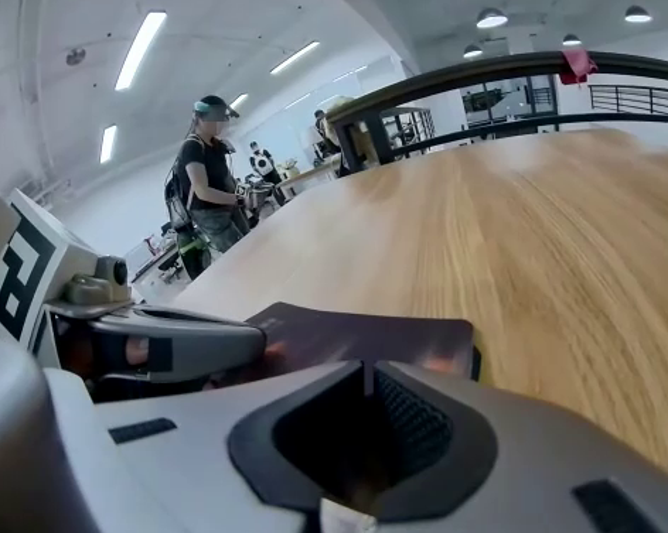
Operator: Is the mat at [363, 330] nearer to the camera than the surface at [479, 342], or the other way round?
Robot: surface at [479, 342]
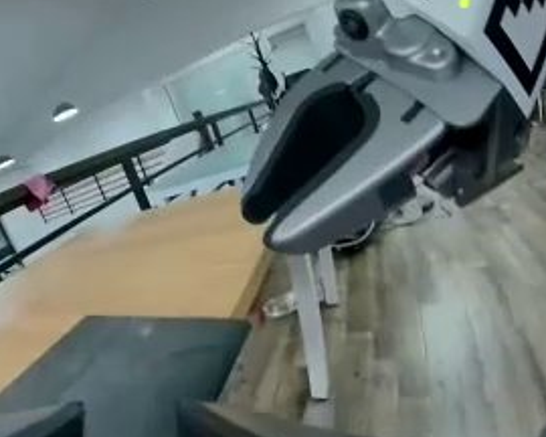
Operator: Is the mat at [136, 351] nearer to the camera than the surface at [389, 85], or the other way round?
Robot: surface at [389, 85]
